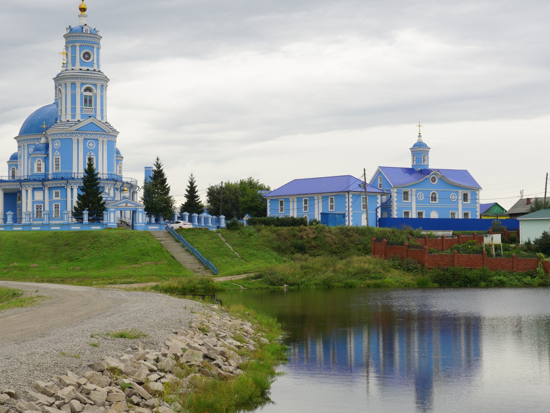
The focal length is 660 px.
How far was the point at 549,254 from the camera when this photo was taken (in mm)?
56038

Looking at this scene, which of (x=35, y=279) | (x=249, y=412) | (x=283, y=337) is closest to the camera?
(x=249, y=412)

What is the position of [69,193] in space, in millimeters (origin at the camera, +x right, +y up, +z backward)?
(-22093, 1412, -70710)

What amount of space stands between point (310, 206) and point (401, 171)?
1215 cm

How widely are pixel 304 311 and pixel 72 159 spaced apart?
45.9 m

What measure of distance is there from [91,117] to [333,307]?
46.2 metres

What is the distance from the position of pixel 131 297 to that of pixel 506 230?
4599 centimetres

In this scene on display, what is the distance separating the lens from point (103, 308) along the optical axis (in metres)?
23.8

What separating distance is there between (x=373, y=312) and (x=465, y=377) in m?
13.9

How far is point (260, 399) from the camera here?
16.1m

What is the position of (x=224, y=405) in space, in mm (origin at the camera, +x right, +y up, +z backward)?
(-1091, -4311, -14450)

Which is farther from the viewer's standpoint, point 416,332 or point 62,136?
point 62,136

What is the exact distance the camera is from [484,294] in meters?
42.3

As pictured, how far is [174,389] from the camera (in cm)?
1461

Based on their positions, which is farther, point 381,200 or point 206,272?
point 381,200

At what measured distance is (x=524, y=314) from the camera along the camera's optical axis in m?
31.6

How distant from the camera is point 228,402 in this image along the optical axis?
1484cm

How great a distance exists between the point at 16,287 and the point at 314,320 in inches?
541

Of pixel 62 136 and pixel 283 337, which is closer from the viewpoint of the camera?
pixel 283 337

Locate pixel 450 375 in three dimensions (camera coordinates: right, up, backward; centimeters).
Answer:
(488, -469, -1870)

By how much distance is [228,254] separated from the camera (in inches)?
2214

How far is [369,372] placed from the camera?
19.1 metres

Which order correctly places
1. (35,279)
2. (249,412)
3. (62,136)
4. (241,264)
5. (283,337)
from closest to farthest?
(249,412) → (283,337) → (35,279) → (241,264) → (62,136)
